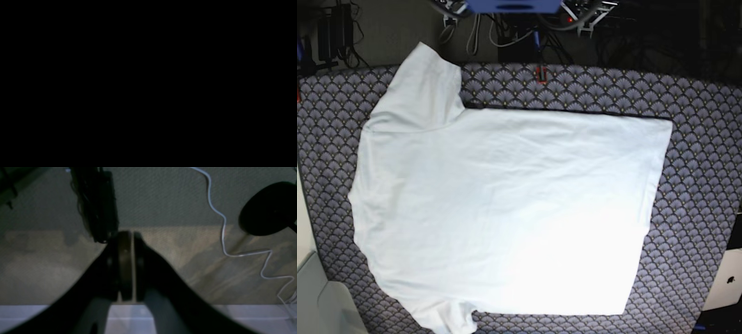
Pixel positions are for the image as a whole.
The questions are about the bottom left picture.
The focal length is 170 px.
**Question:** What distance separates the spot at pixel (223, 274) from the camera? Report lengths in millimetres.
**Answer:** Roughly 393 mm.

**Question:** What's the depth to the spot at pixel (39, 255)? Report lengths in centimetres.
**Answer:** Roughly 28.6 cm.

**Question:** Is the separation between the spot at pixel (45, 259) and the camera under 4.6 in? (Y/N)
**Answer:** N

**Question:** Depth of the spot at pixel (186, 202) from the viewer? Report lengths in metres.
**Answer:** It's 0.274 m away.

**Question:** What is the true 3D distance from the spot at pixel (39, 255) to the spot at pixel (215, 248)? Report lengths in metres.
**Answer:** 0.337 m

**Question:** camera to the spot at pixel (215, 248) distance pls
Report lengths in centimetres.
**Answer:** About 34.3 cm from the camera.

